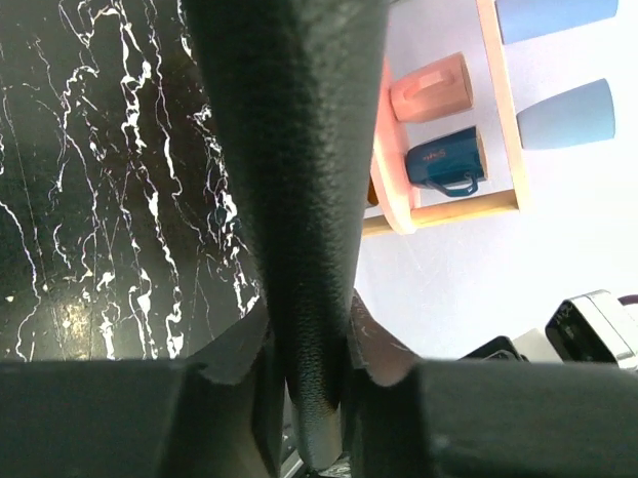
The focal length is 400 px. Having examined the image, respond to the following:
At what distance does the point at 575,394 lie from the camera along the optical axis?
32 mm

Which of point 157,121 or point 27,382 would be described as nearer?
point 27,382

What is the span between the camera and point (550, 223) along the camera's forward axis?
662 millimetres

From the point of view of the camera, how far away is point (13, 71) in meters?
0.342

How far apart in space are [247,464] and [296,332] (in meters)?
0.026

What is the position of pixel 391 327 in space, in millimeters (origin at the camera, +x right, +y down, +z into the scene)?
(149, 183, 822)

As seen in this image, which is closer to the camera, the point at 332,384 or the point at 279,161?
the point at 279,161

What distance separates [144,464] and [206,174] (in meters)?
0.522

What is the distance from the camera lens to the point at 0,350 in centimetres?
30.1

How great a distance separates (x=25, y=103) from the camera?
1.134ft

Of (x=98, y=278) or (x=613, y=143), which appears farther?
(x=613, y=143)

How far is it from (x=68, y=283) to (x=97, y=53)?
0.242 m

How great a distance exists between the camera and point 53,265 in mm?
344

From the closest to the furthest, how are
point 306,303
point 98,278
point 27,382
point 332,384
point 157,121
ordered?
1. point 27,382
2. point 306,303
3. point 332,384
4. point 98,278
5. point 157,121

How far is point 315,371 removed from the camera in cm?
9.6

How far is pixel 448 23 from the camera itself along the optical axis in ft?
2.291

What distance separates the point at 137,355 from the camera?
0.400 meters

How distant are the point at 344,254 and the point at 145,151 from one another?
43.9cm

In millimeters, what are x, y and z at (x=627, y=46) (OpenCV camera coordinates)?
(450, -281, 584)

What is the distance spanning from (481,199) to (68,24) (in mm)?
533

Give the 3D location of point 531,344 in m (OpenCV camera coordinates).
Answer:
(0.132, 0.065, 0.246)

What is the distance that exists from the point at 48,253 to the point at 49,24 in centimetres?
22.0

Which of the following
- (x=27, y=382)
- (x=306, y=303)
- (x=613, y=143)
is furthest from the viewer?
(x=613, y=143)
